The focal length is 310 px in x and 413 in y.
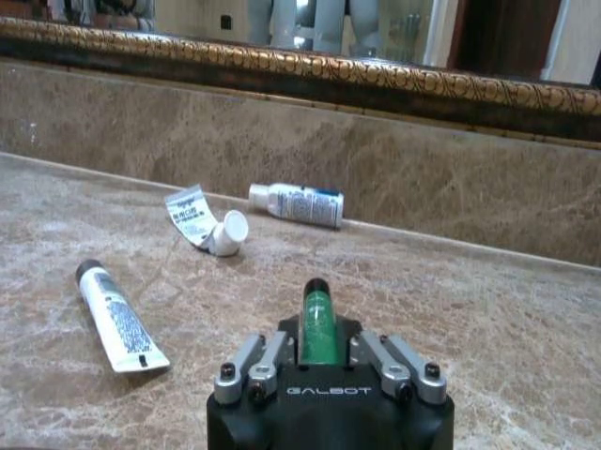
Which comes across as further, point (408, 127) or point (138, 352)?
point (408, 127)

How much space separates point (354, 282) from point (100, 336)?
229 millimetres

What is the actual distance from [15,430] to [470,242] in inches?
19.94

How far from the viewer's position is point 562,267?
42.6cm

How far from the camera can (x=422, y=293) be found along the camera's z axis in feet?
1.063

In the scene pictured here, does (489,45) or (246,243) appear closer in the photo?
(246,243)

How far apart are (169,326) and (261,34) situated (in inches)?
48.18

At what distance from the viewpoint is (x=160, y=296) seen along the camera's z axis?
0.267 meters

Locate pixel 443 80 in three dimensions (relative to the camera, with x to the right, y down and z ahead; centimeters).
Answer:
(18.7, -15.1, 40.5)

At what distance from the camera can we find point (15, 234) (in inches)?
12.87

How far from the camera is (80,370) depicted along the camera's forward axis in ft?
0.633

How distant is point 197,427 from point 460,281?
0.308 metres

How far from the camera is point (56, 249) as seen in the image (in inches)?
12.30

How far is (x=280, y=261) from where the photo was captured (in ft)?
1.143

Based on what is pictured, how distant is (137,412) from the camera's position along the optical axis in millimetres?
175

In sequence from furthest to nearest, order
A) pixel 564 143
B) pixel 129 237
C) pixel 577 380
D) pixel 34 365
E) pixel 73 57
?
pixel 73 57
pixel 564 143
pixel 129 237
pixel 577 380
pixel 34 365

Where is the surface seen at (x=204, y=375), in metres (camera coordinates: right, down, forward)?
(-0.066, 0.072, 0.203)

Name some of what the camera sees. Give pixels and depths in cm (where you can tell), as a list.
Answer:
- marble table (488, 318): 29.9 cm
- green lighter (318, 323)
